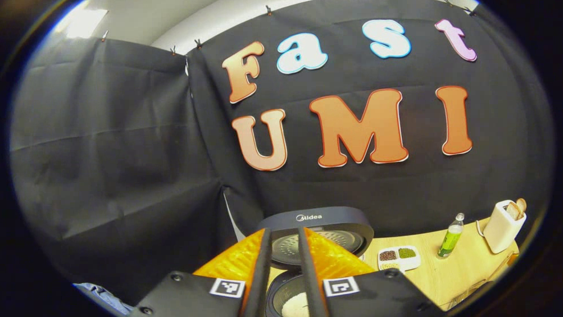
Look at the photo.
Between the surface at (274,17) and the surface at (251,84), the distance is 0.466 meters.
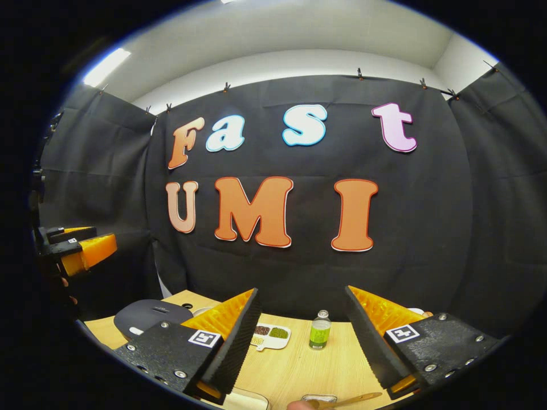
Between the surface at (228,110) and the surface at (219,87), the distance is 0.315 meters.
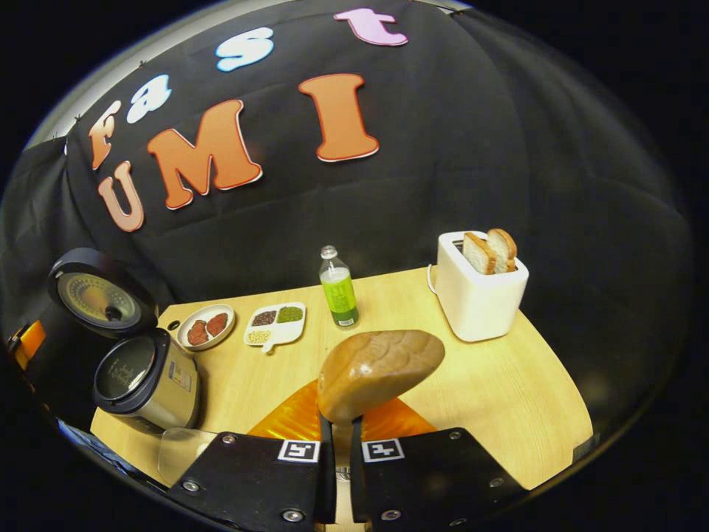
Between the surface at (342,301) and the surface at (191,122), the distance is 0.698 meters.
